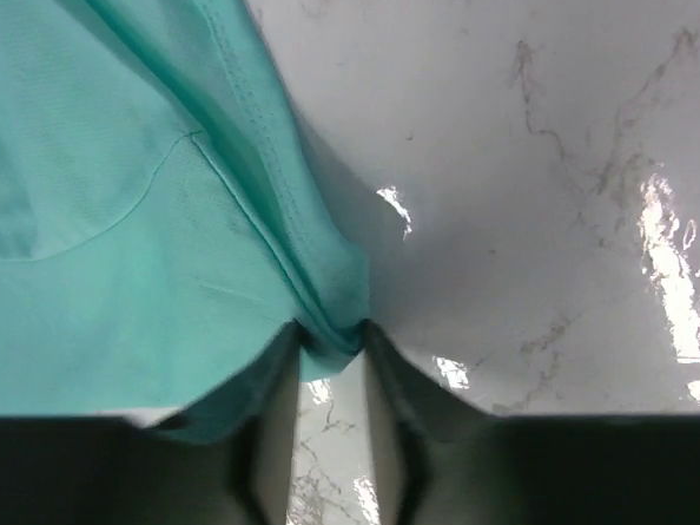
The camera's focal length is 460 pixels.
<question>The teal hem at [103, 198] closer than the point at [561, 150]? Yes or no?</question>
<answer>no</answer>
